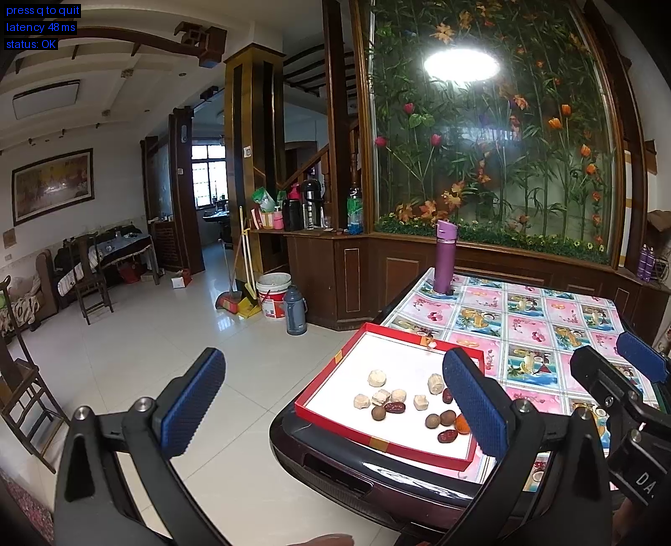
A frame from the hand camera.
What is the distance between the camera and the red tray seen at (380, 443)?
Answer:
Estimated at 0.9 ft.
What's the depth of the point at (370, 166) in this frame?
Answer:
5.2 ft from the camera.
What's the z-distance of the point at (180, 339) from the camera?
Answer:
Roughly 5.9 ft from the viewpoint.
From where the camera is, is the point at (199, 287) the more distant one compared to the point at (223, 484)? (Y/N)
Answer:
Y.
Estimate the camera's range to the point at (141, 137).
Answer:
I'd estimate 10.3 ft.
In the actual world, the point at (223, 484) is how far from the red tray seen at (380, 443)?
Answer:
It's about 3.2 ft.
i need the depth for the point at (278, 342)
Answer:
Roughly 6.0 ft.
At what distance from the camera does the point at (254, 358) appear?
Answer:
It's 5.4 ft away.
